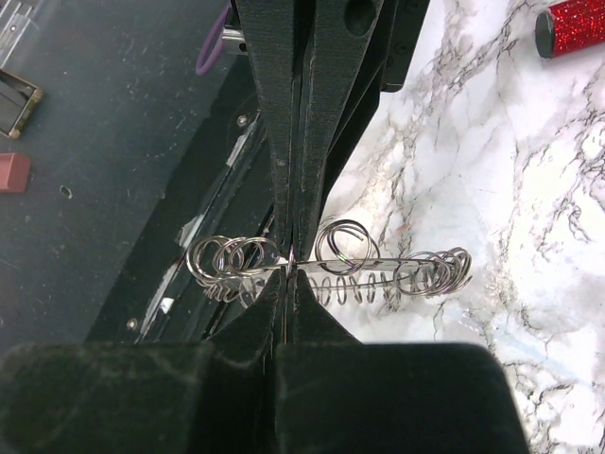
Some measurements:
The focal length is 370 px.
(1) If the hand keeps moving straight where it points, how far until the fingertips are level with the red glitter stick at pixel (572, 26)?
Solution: 21.6 centimetres.
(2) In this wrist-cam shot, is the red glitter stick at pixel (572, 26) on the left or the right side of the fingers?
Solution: Right.
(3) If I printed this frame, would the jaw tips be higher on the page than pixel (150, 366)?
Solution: Yes.
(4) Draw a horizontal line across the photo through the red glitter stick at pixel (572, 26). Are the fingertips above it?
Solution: No.
